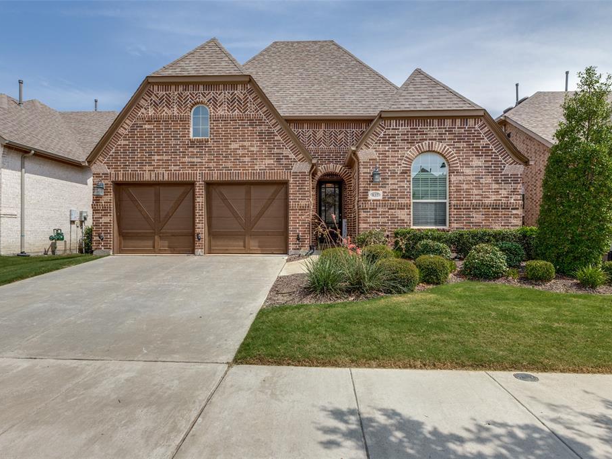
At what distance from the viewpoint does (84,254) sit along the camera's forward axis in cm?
1339

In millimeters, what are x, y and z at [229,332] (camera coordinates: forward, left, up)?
(5204, 1144, -1532)

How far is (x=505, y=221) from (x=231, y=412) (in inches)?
440

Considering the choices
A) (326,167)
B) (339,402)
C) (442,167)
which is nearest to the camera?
(339,402)

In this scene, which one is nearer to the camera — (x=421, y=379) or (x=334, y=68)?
(x=421, y=379)

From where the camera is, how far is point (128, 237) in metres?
12.3

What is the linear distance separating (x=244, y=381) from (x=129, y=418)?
3.65ft

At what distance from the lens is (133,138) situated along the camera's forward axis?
1212 centimetres

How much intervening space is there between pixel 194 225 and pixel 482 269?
891 cm

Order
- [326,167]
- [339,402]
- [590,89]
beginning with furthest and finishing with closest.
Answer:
[326,167], [590,89], [339,402]

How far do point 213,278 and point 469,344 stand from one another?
594 centimetres

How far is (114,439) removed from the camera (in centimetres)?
279

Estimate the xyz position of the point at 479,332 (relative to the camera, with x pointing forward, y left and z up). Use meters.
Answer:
(4.99, -2.50, -1.48)

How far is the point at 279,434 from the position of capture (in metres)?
2.84

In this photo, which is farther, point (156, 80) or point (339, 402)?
point (156, 80)

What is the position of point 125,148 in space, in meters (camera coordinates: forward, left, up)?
(12.12, 6.26, 2.82)

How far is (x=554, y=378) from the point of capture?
386cm

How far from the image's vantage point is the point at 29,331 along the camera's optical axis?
17.4 ft

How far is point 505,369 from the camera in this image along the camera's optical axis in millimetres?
4066

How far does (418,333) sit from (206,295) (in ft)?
14.0

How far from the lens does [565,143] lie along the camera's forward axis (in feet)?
28.3

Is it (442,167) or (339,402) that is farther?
(442,167)

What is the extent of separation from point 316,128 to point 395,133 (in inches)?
153
